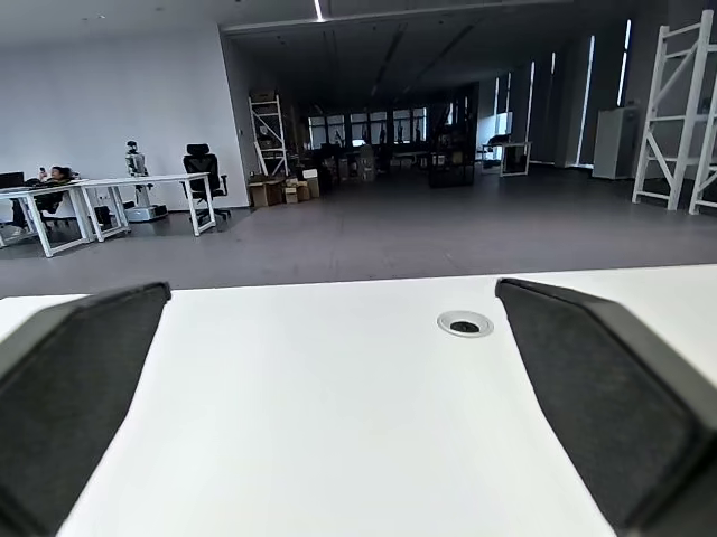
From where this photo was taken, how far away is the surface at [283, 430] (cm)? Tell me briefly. 27.3 centimetres from the camera.
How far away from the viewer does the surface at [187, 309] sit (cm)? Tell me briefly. 52.5 centimetres from the camera.
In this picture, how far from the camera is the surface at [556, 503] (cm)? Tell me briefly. Approximately 20.3 centimetres.
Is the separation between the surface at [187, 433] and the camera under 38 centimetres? Yes
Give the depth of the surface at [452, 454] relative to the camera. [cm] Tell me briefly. About 24.0 centimetres from the camera.
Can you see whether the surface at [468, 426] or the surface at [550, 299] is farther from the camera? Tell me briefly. Farther: the surface at [468, 426]
